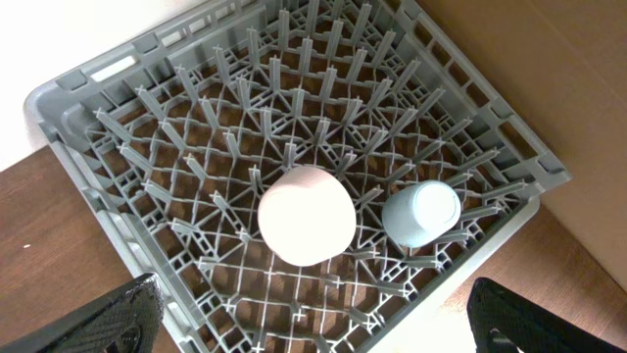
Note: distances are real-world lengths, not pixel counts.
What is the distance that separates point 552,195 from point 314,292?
0.399 metres

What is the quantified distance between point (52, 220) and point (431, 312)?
522mm

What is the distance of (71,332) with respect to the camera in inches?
2.40

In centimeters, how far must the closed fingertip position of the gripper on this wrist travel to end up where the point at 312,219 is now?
25.8

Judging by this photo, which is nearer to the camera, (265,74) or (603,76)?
(603,76)

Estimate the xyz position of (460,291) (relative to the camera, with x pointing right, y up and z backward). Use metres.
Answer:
(0.220, -0.170, -0.461)

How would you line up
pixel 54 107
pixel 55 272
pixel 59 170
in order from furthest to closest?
pixel 59 170
pixel 55 272
pixel 54 107

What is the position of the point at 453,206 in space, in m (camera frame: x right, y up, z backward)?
(0.158, -0.035, -0.352)

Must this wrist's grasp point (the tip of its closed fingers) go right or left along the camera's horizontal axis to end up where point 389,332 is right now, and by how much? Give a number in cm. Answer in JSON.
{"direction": "right", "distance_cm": 10.2}

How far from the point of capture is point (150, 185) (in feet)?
1.236

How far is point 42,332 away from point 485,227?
527mm

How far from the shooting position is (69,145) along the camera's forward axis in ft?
1.226

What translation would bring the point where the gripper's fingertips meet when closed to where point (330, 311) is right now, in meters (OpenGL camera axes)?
(0.027, -0.145, -0.324)

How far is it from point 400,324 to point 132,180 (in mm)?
409

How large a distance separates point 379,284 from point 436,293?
0.254ft

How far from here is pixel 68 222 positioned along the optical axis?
0.422m

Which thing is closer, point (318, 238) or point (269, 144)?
point (318, 238)

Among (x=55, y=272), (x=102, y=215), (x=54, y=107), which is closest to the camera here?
(x=102, y=215)

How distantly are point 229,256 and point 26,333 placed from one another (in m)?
0.255

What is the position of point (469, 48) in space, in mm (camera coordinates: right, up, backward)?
(237, 189, -470)

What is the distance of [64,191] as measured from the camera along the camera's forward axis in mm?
432

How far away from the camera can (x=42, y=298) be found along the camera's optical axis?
39.5 centimetres

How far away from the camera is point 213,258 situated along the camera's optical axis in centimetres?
41.2

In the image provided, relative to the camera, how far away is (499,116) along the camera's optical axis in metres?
0.449

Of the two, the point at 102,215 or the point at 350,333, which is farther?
the point at 350,333

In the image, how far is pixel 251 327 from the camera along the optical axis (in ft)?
1.326

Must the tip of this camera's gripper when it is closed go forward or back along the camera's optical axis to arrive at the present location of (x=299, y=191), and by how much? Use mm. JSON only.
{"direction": "forward", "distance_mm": 257}
